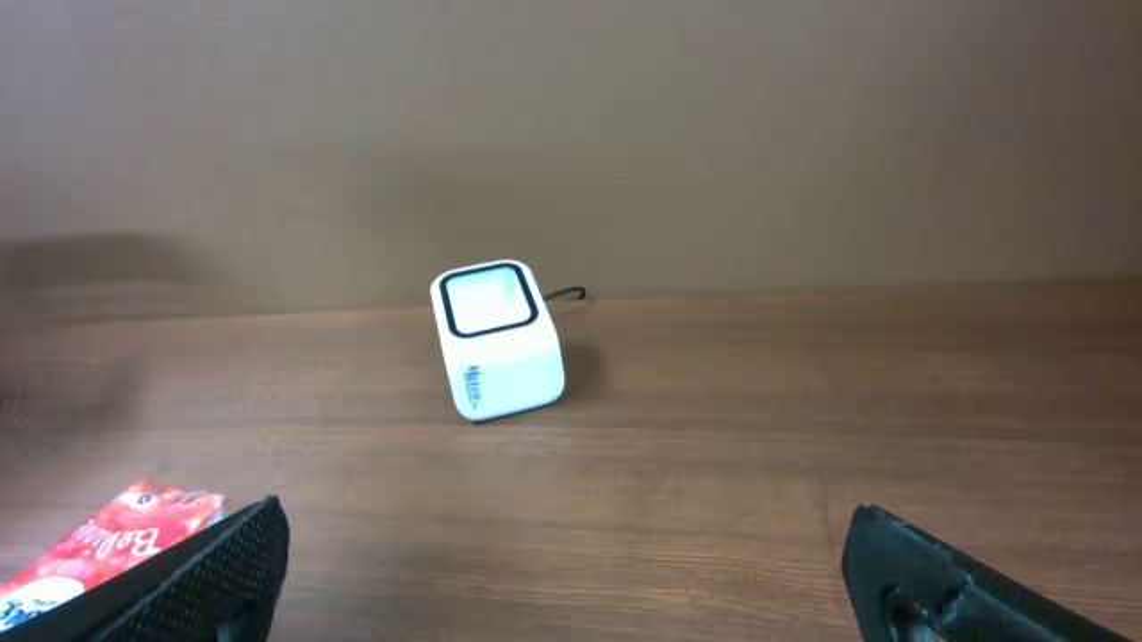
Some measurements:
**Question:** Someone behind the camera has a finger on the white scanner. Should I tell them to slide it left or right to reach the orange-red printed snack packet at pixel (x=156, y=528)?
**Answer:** Left

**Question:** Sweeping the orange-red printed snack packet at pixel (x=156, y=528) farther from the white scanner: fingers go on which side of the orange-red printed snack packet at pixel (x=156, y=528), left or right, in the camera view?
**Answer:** Right

